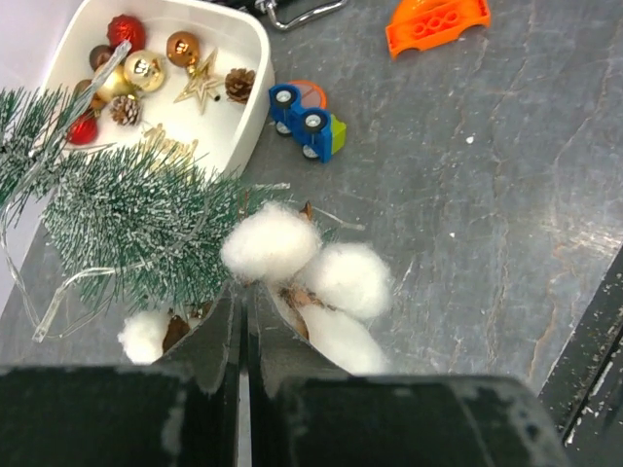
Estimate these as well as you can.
Question: Using screen coordinates where y increases downward, is the dy needed to move a cursor from the gold ball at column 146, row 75 to the cotton boll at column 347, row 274 positive or negative?
Answer: positive

Question: With scissors working up from the picture's bottom, which of the cotton boll or the gold ball do they reach first?
Answer: the cotton boll

Question: Stretching a string straight from the camera to each, which of the gold ball or the cotton boll needs more string?
Answer: the gold ball

Question: Under the convention that brightness falls off with distance from the lens in a depth image, which object shows up more dimly, the gold ball or the cotton boll?
Answer: the gold ball

Question: To slide the gold star away from the centre of the photo, which side of it should you push on, right or left?
Answer: right

Question: If this photo were rotated 180 degrees, which side would the gold ball be on, left or right?
Answer: right

